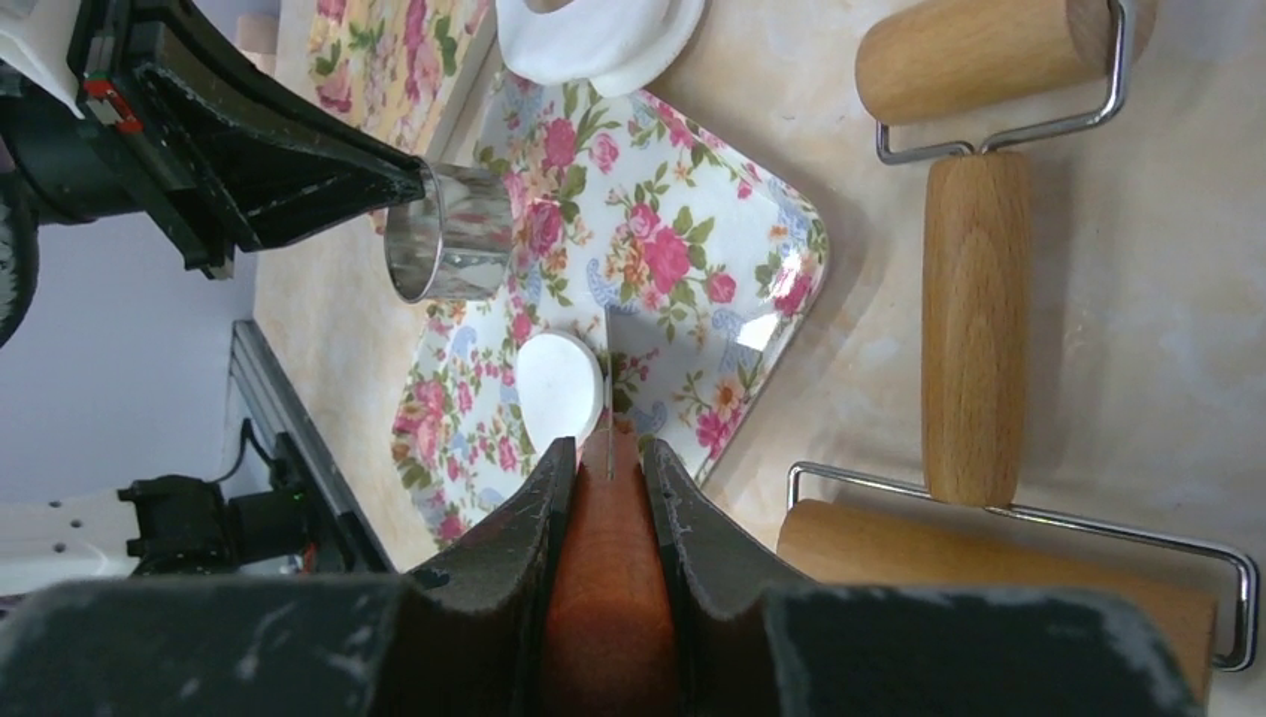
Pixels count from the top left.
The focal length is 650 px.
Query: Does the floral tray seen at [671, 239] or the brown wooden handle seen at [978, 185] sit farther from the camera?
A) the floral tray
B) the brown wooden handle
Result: A
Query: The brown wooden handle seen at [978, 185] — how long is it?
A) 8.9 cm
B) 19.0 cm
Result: A
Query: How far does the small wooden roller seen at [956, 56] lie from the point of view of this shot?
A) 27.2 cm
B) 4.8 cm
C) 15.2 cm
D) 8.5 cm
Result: C
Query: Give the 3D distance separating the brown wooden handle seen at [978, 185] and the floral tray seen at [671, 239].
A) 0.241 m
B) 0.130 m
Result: B
